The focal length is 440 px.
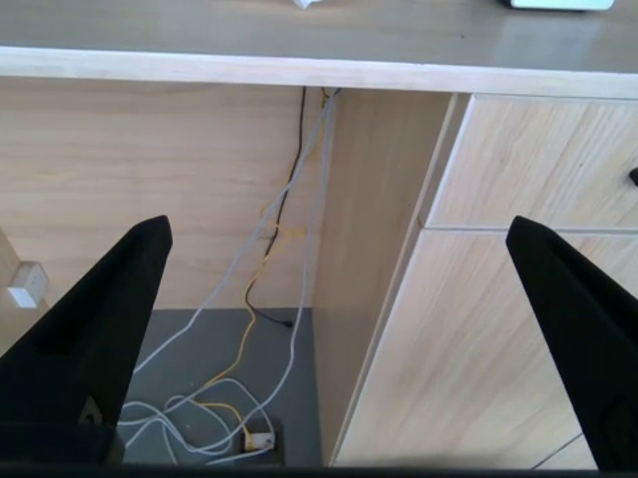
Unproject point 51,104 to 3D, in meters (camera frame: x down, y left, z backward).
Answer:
(-0.242, 0.482, -0.775)

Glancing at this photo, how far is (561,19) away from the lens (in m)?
0.344

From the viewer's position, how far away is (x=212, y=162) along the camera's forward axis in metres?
0.882

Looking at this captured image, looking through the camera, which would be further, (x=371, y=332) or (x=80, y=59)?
(x=371, y=332)

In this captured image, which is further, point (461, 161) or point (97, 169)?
point (97, 169)

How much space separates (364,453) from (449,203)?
0.568m

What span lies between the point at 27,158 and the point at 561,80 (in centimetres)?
92.3

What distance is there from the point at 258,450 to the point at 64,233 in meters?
0.678

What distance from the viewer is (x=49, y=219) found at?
3.175 feet

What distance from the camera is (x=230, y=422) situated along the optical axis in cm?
102.9

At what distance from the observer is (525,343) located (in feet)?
1.796

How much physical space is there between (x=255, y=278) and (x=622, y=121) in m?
0.921

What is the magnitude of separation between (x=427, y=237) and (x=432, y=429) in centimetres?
45.3

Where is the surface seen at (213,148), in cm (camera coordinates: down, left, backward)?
(-17.7, 20.8, -85.7)

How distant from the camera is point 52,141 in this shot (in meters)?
0.826

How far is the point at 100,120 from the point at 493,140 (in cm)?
72.4

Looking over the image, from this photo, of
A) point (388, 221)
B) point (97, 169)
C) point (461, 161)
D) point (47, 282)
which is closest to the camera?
point (461, 161)

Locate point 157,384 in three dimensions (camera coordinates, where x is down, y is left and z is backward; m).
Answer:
(0.365, 0.403, -1.068)

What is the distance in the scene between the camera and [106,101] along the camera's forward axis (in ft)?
2.549

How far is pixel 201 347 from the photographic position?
113.4 cm

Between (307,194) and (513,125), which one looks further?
(307,194)

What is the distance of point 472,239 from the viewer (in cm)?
41.7

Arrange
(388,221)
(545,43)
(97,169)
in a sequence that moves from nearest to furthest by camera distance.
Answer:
(545,43) → (388,221) → (97,169)
